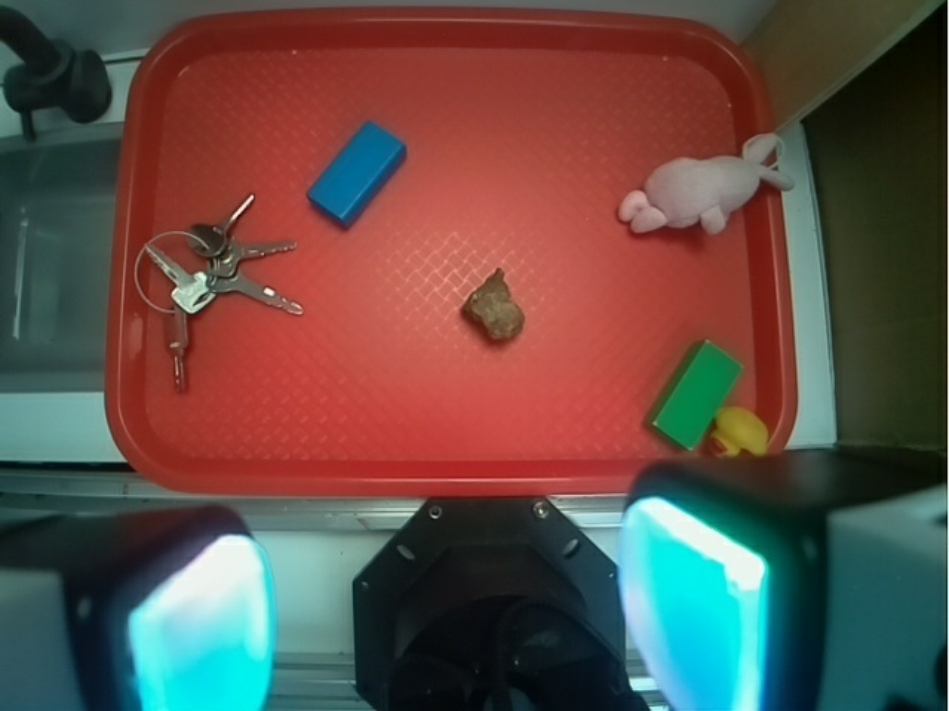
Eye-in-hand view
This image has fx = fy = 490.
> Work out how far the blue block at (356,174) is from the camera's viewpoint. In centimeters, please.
29.3 cm, roughly.
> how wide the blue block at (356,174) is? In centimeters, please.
roughly 3.2 cm
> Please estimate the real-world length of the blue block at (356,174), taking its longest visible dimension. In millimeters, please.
About 63 mm, I think.
